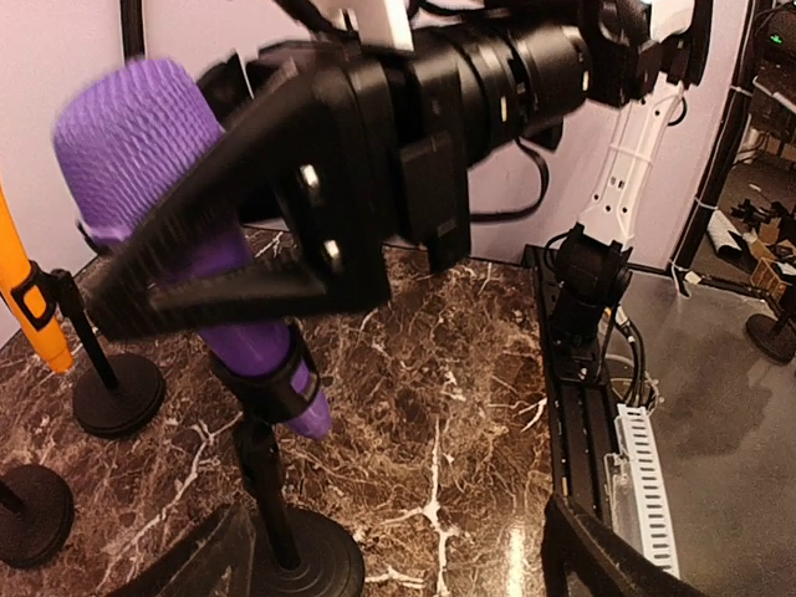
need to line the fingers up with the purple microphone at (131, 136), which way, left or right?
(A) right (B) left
B
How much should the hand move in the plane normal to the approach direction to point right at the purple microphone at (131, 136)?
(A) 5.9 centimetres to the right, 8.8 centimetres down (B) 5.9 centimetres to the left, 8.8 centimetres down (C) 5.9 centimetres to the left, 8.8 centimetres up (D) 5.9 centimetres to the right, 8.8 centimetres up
C
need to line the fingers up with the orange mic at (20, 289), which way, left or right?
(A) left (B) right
A
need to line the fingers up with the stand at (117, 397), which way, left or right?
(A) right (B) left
B
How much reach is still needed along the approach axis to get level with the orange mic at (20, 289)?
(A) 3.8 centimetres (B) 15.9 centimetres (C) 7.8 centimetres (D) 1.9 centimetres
B
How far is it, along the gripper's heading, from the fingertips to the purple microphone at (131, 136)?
2.3 centimetres
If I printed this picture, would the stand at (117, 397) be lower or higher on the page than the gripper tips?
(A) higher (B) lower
A
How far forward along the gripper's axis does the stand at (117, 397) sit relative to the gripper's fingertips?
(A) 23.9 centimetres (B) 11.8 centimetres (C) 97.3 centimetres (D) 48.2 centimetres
A
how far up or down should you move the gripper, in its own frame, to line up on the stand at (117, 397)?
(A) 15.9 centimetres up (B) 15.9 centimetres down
B
